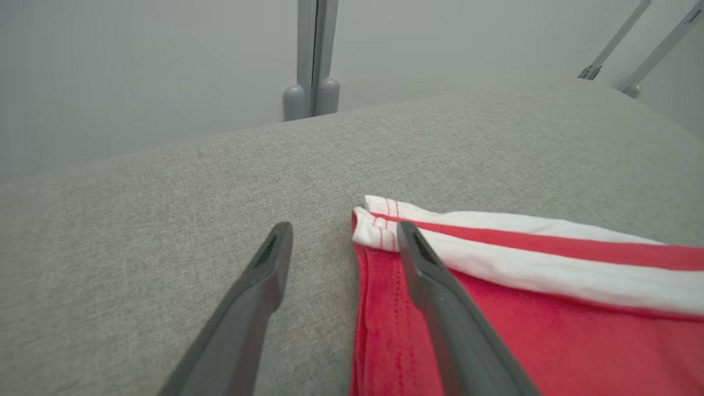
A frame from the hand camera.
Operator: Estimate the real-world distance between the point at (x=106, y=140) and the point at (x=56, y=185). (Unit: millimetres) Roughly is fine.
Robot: Approximately 326 mm.
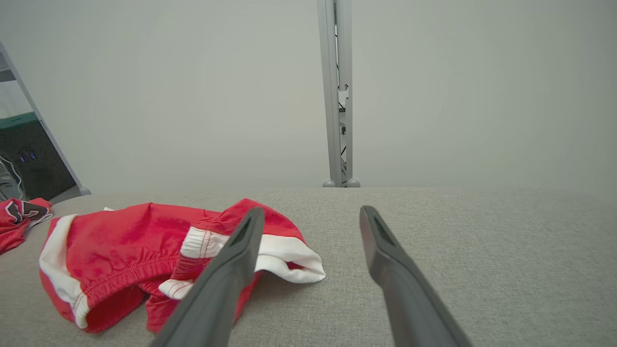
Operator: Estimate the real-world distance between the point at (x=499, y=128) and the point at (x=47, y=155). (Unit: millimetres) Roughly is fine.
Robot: Approximately 2344 mm.
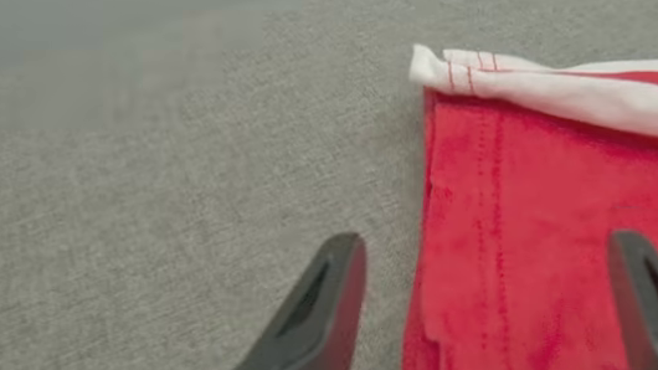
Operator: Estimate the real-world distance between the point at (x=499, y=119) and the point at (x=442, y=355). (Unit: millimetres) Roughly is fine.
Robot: Approximately 76 mm.
